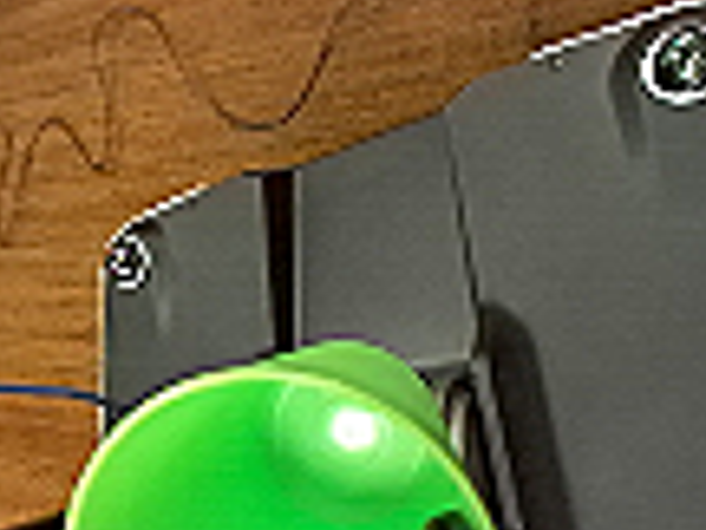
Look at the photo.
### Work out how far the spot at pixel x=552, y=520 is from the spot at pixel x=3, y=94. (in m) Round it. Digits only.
1.16

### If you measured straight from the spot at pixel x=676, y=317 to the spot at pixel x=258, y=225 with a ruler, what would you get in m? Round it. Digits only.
0.37

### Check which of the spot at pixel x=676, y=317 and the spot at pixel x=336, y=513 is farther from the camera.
spot at pixel x=676, y=317

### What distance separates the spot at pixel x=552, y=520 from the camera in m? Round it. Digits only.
0.37

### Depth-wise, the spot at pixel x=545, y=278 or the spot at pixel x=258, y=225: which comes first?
spot at pixel x=545, y=278

